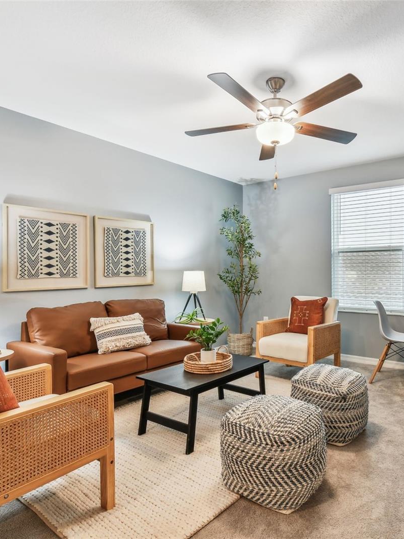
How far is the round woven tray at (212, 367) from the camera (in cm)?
275.6
